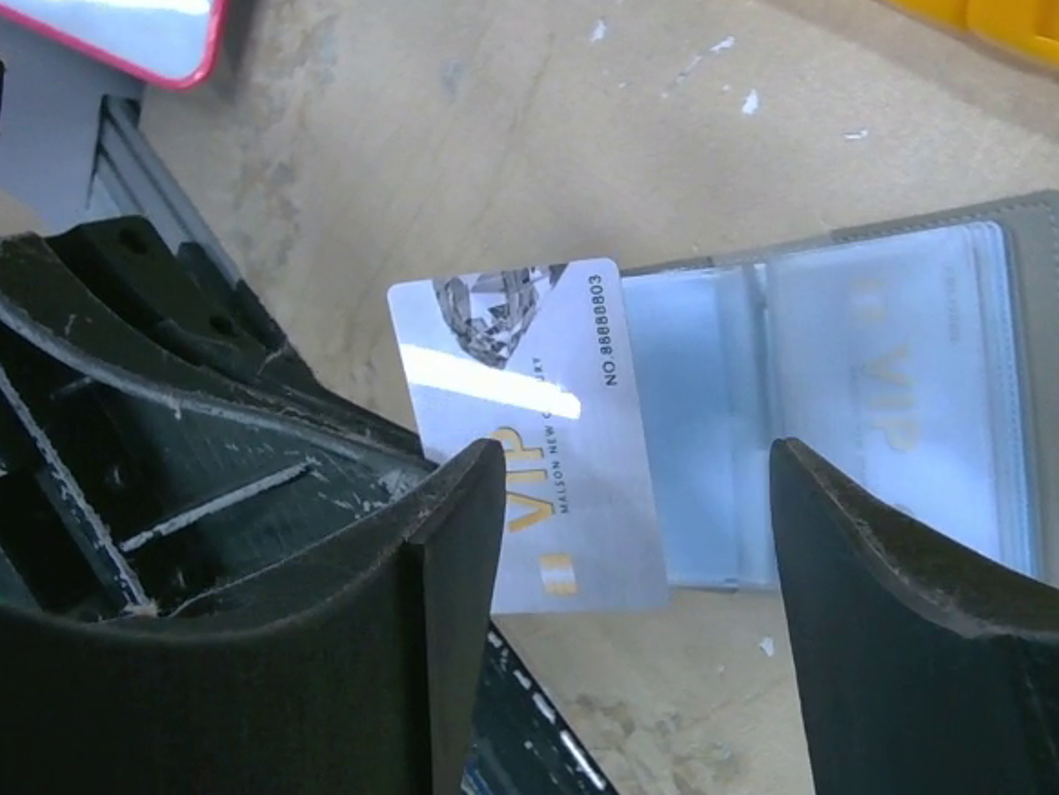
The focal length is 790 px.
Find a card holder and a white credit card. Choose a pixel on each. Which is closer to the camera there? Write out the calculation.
Card holder: at (877, 341), depth ≈ 20.0 cm
White credit card: at (514, 335), depth ≈ 17.6 cm
Depths: 17.6 < 20.0
Closer: white credit card
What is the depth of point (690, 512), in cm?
23.9
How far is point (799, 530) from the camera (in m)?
0.121
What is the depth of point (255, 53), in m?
0.442
